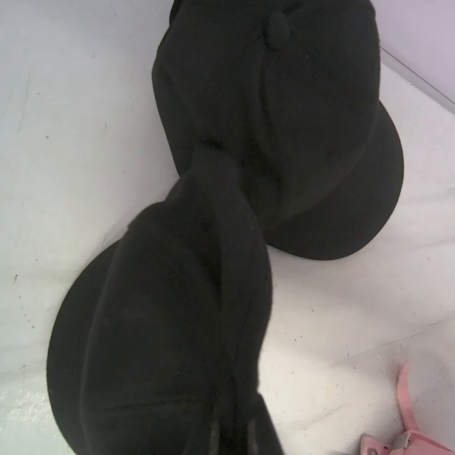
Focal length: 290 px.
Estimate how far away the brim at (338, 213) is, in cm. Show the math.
Actual span: about 15.5 cm
Opposite edges: (300, 256), (400, 143)
Apparent span = sqrt((400 - 300)^2 + (256 - 143)^2) = 151 px
Depth = focal length * actual span / apparent span = 290 * 15.5 / 151 = 29.8 cm
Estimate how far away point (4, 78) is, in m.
0.217
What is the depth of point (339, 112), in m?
0.184
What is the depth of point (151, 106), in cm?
24.6
